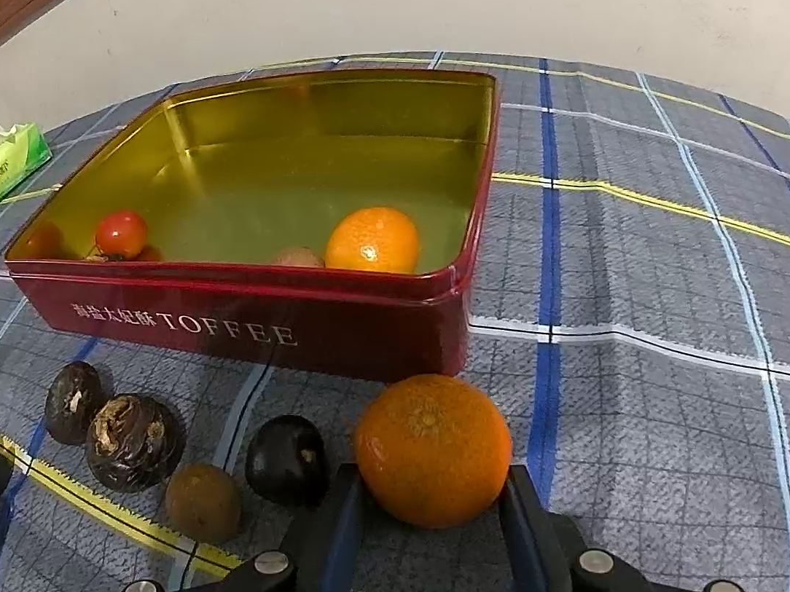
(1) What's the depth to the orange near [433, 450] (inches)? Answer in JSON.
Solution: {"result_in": 4}
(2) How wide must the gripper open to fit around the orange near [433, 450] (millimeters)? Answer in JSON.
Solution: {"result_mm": 38}
